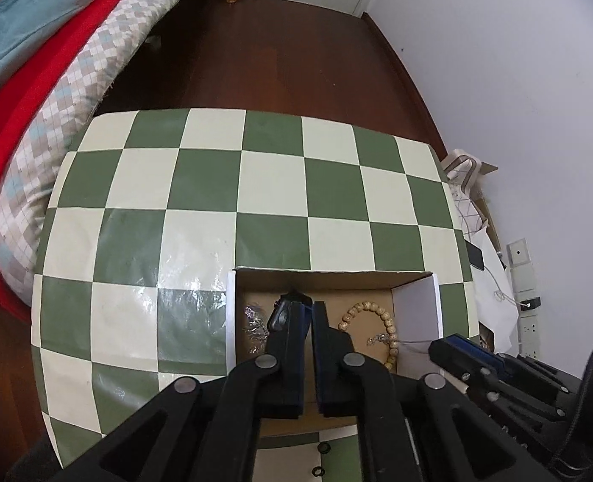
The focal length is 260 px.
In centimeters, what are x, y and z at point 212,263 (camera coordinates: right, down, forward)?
(-8.0, 2.2, 23.9)

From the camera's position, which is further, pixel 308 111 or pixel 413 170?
pixel 308 111

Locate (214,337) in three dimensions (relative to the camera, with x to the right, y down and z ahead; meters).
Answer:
(-0.075, 0.088, 0.218)

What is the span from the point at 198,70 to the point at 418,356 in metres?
1.22

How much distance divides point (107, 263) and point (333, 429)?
0.28m

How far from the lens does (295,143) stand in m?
0.31

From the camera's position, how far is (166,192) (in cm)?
24.9

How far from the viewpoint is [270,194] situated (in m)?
0.28

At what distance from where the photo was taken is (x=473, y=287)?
31.3cm

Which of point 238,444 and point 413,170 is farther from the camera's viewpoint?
point 413,170

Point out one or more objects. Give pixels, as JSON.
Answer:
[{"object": "silvery chain", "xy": [254, 326]}, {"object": "bed", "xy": [47, 59]}, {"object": "black band", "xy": [280, 316]}]

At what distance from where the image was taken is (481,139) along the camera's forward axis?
0.78m

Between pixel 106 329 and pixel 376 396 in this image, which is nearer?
pixel 376 396

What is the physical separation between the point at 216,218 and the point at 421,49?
1.48m

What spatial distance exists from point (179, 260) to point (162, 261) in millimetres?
17

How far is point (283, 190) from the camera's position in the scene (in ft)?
0.93

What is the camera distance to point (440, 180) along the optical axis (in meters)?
0.36

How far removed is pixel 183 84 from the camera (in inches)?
33.49
